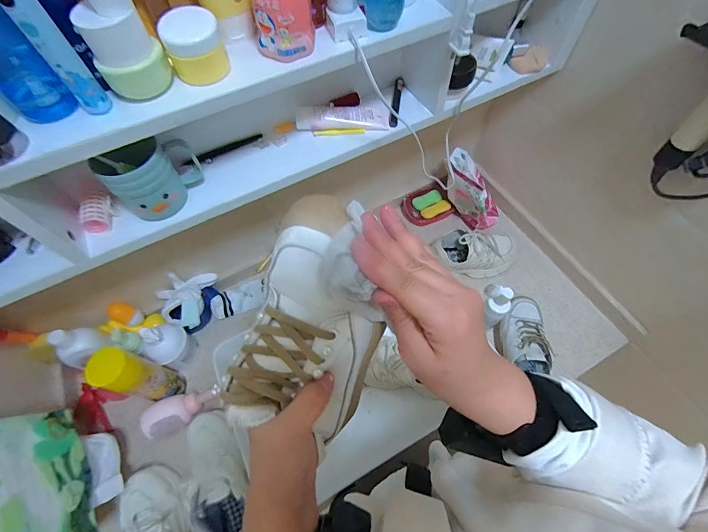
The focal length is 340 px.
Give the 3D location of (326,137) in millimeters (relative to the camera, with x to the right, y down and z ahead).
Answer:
(-44, -207, 549)

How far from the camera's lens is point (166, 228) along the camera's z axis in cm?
51.0

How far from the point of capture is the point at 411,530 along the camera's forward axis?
0.822ft

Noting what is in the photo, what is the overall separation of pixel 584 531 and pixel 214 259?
75.9 cm

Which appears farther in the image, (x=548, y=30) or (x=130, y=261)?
(x=130, y=261)

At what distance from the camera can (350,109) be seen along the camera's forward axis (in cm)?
54.3

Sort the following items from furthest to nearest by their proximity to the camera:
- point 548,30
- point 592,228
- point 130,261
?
1. point 592,228
2. point 130,261
3. point 548,30

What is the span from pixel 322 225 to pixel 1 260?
0.498 m

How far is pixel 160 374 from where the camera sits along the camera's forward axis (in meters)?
0.656

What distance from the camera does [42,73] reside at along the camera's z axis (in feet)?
1.096

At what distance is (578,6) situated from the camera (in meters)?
0.539

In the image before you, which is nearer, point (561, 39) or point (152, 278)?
point (561, 39)

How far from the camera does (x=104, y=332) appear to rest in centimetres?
69.5

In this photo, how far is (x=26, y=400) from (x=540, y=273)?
3.603 feet

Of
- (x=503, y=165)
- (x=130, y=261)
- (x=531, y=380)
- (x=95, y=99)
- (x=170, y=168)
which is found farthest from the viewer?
(x=503, y=165)

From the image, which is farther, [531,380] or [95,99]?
[95,99]

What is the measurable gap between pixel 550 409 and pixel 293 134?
491 millimetres

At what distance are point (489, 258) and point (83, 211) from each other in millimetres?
758

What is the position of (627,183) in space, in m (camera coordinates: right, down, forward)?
(0.520, -0.157, 0.646)

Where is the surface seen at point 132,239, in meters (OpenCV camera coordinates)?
(-0.317, -0.038, 0.486)

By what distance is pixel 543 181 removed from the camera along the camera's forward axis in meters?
0.836

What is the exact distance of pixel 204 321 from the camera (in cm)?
77.6

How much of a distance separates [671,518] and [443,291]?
231 millimetres
